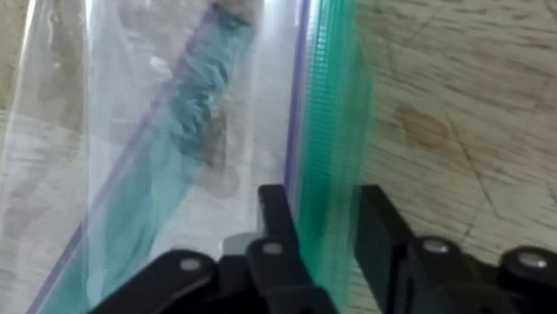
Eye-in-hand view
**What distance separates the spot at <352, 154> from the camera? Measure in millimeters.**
181

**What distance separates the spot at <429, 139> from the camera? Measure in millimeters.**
182

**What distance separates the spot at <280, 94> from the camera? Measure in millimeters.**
176

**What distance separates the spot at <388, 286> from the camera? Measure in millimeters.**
142

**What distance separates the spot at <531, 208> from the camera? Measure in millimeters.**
184

